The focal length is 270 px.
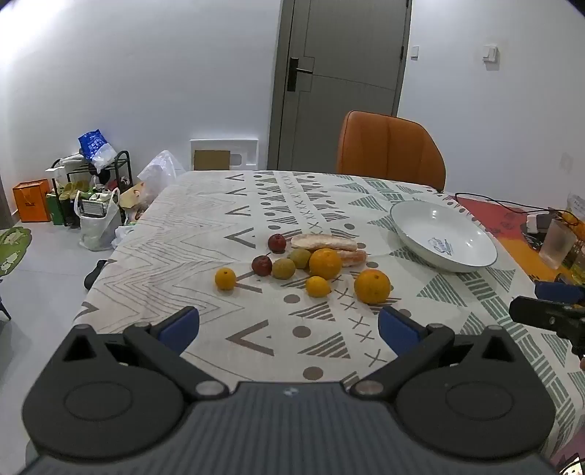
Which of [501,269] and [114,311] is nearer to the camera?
[114,311]

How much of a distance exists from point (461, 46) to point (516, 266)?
1.299m

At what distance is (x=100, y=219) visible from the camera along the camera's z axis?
1.350 meters

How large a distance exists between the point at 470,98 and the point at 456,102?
0.113 metres

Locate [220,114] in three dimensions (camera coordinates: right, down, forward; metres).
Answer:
(-0.450, -0.839, 1.578)

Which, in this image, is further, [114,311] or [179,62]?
[179,62]

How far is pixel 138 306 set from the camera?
0.256 metres

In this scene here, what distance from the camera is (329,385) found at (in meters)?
0.060

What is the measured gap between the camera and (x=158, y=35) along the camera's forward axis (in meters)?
1.184

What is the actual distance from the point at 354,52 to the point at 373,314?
1.797m

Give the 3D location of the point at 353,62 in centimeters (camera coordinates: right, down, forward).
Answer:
(41.7, -120.4, 147.2)

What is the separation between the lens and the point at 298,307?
0.944 ft

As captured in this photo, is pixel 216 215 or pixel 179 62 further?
pixel 179 62

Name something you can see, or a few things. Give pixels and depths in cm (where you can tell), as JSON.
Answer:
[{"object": "glass", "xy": [558, 243]}, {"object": "orange chair", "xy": [389, 150], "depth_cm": 91.5}, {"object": "patterned tablecloth", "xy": [205, 227], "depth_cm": 39.6}, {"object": "white plate", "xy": [413, 227], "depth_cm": 45.4}, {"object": "shoe rack", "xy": [91, 183], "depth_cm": 149.5}]

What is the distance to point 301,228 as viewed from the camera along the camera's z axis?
1.347 feet

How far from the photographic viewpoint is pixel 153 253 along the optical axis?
0.333 m

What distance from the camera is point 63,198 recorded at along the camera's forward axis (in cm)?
144.0

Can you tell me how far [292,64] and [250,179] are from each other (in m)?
1.332
